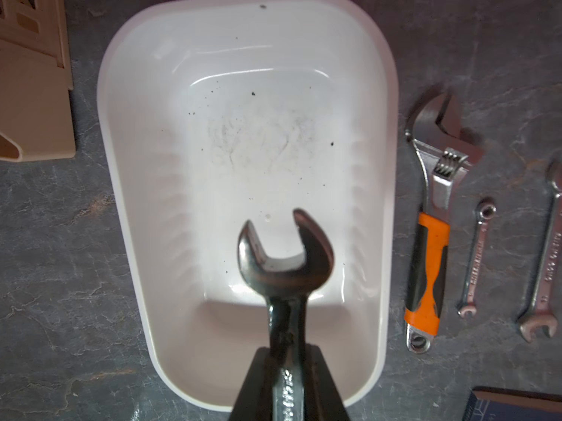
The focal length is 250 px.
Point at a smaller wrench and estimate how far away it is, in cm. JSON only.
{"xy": [486, 210], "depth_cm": 20.8}
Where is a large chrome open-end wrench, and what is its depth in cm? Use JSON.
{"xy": [284, 280], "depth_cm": 8.4}
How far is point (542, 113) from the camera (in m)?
0.189
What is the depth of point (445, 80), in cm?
18.7
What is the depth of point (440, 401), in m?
0.256
